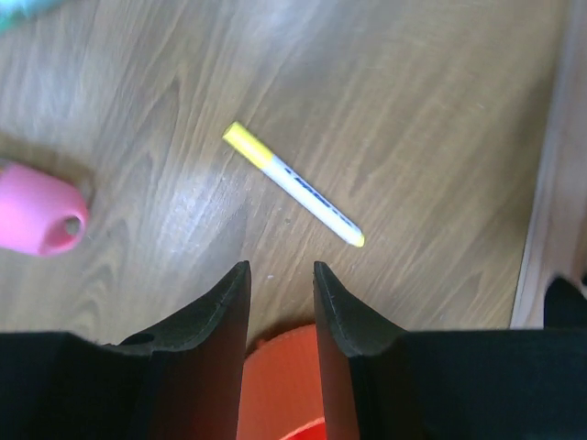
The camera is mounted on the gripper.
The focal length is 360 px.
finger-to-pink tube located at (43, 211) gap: 12.3 cm.
